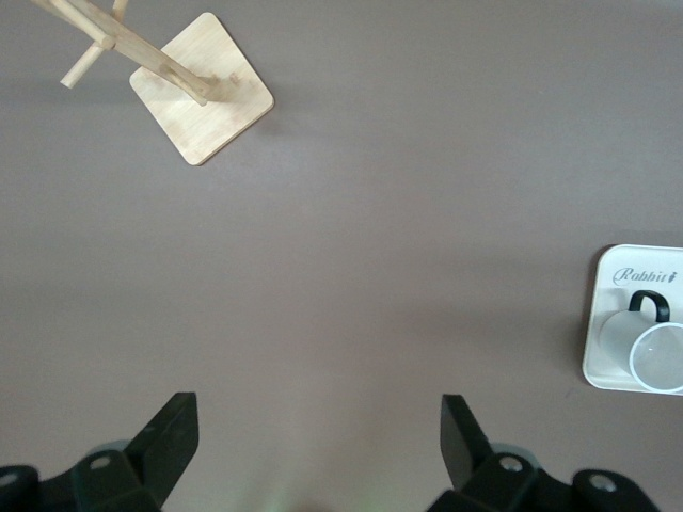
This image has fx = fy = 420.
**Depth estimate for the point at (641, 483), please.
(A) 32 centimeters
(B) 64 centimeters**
B

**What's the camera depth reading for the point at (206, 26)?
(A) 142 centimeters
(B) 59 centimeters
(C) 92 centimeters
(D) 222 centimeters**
B

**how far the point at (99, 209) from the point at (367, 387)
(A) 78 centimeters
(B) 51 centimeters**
B

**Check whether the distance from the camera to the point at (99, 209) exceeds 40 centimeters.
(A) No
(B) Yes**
B

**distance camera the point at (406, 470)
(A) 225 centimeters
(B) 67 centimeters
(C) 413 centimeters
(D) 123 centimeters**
B

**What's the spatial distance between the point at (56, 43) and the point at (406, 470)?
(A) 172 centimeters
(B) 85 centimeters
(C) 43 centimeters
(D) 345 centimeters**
B

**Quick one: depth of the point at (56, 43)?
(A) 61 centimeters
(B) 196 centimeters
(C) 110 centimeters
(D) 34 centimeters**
A

